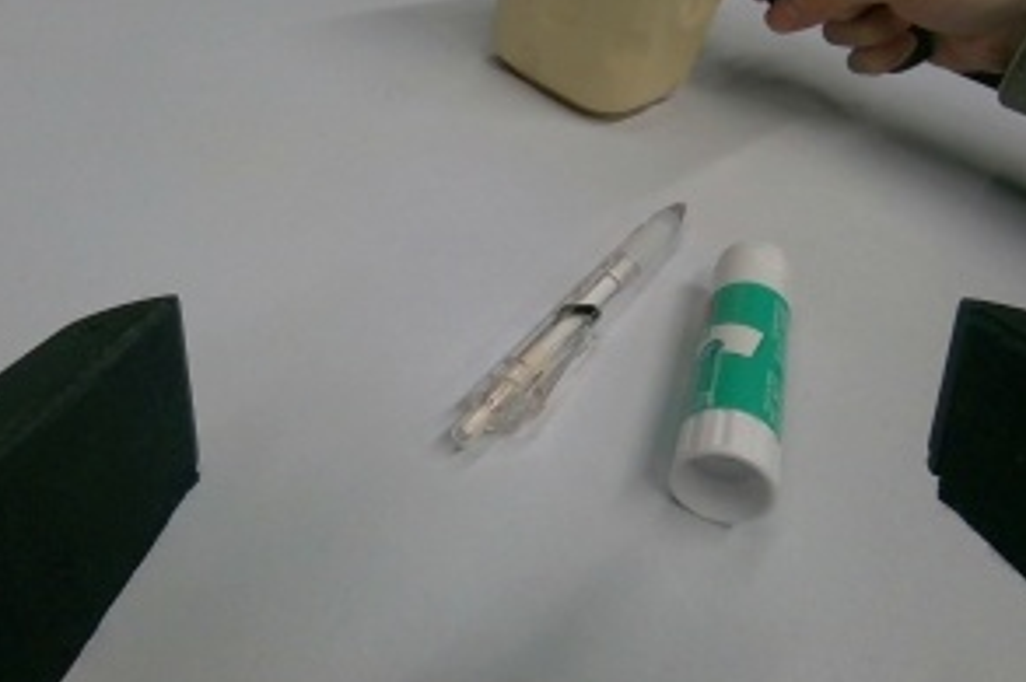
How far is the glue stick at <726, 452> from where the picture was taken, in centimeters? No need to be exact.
Roughly 18 centimeters.
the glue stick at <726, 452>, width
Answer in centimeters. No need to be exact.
About 2 centimeters.
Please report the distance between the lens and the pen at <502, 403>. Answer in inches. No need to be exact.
I'd estimate 8 inches.
